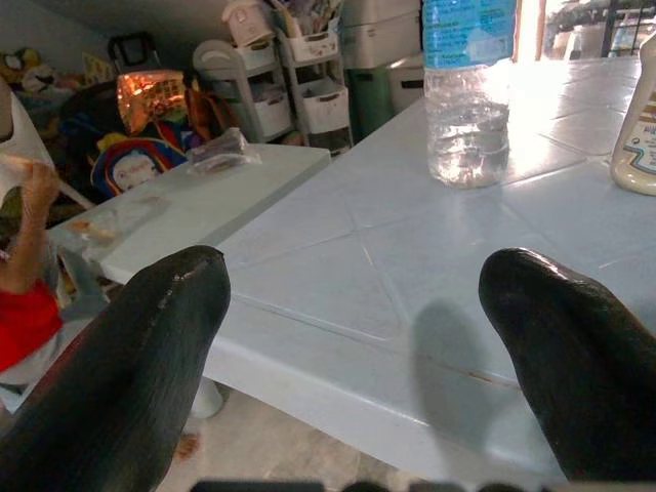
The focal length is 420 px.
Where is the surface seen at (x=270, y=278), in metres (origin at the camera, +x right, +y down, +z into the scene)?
(-0.041, 0.023, 0.274)

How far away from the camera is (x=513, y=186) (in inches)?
13.45

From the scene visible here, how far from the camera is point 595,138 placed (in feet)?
1.331

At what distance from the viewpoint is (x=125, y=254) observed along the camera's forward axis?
933 mm

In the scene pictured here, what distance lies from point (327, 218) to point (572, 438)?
0.908 feet

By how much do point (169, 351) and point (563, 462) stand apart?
74 millimetres

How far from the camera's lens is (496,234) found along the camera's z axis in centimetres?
28.2

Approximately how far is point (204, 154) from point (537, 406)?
138.8 centimetres

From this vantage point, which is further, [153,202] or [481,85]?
[153,202]

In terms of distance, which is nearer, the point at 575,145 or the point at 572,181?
the point at 572,181

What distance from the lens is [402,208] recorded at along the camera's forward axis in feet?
1.098

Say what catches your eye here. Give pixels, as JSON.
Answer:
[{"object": "water bottle", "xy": [466, 91]}]

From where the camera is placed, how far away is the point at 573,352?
2.73 inches

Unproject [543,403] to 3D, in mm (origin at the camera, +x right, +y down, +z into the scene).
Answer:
(41, 31, 80)

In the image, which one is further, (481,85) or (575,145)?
(575,145)

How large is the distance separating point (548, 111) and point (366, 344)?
439 mm

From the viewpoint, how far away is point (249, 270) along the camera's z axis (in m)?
0.287

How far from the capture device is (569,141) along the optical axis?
0.408 metres
